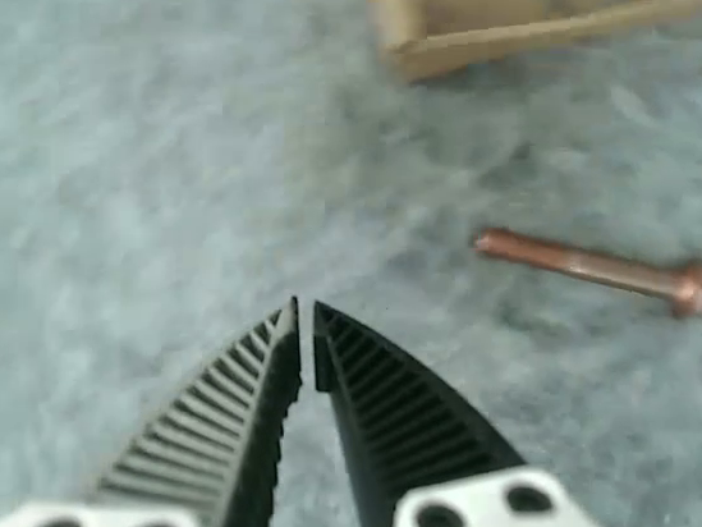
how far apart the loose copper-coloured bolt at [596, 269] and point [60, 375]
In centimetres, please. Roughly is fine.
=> 18
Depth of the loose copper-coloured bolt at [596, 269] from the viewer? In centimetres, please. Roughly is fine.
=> 18
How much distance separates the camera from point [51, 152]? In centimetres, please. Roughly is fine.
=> 20
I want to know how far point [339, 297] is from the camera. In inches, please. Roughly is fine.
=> 7
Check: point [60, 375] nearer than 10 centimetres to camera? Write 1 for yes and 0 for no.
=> 0
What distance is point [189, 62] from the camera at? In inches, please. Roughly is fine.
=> 7
